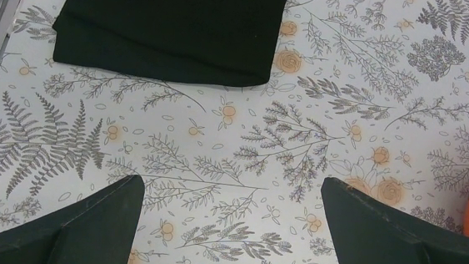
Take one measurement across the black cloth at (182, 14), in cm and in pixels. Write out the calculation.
Actual span ~ 22.9 cm
Edge pixels: (60, 14), (282, 14)
Apparent span = 282 - 60 = 222 px
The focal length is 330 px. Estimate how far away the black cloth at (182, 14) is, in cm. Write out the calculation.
Depth = focal length * actual span / apparent span = 330 * 22.9 / 222 = 34.0 cm
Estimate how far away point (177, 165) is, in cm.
32.3
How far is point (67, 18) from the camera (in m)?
0.323
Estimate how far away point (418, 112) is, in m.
0.367
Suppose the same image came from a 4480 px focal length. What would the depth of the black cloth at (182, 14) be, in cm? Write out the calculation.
Depth = focal length * actual span / apparent span = 4480 * 22.9 / 222 = 462.1 cm
